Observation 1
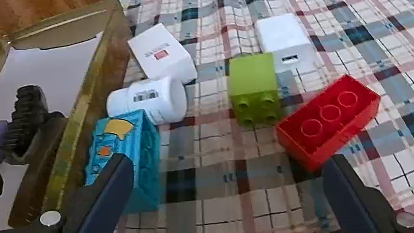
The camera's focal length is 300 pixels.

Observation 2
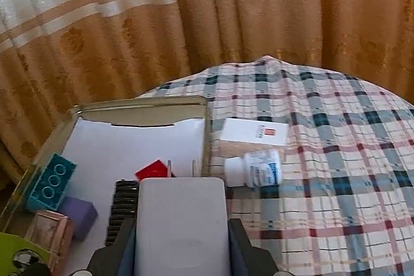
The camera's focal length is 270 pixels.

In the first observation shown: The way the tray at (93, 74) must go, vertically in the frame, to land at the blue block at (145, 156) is down.
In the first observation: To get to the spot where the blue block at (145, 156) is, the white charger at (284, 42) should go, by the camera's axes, 3.8 inches to the left, 3.0 inches down and 2.1 inches back.
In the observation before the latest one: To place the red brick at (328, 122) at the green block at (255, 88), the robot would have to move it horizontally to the left in the image.
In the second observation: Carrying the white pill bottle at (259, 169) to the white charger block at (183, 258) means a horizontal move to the left in the frame.
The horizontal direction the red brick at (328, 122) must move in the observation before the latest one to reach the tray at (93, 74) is left.
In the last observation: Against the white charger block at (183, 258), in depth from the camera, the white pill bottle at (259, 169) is farther.
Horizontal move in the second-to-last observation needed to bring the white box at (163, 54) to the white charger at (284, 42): right.
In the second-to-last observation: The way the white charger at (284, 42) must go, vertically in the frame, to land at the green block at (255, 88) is down.
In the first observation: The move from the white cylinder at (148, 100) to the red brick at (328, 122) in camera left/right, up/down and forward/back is 4.5 inches to the right, 0.4 inches down and 1.4 inches back.
